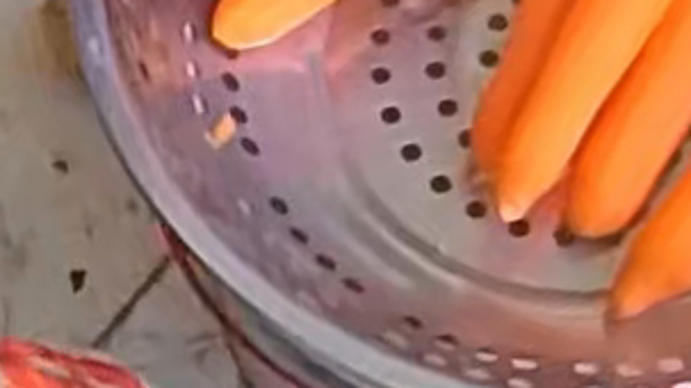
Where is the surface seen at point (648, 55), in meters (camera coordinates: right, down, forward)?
(0.102, -0.046, 0.517)

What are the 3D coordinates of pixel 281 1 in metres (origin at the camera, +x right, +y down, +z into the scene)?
(-0.023, -0.068, 0.535)

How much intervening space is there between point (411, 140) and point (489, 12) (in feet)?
0.198

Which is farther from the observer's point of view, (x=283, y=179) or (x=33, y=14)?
(x=33, y=14)

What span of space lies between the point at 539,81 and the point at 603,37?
0.084ft

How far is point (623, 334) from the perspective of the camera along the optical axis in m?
0.503

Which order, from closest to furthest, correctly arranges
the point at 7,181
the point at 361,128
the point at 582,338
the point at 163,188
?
the point at 163,188 → the point at 582,338 → the point at 361,128 → the point at 7,181

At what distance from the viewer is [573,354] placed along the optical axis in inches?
19.52

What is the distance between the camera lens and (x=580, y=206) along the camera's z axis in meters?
0.524

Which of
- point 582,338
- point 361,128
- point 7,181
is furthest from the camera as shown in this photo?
point 7,181

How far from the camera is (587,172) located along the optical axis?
1.713 feet

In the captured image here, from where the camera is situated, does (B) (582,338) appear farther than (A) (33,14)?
No

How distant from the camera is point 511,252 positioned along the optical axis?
1.751 ft

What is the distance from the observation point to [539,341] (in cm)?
49.9

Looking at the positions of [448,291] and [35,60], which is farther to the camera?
[35,60]

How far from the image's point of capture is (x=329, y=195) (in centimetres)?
53.3

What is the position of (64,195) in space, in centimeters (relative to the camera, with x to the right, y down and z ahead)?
(-15.0, 0.1, 80.4)

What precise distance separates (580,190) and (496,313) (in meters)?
0.053

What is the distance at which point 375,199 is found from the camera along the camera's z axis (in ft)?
1.759

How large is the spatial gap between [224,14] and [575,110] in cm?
12.7

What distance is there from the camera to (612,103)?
0.520 m

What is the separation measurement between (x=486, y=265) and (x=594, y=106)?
2.62 inches

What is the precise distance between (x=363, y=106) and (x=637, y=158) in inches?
4.06
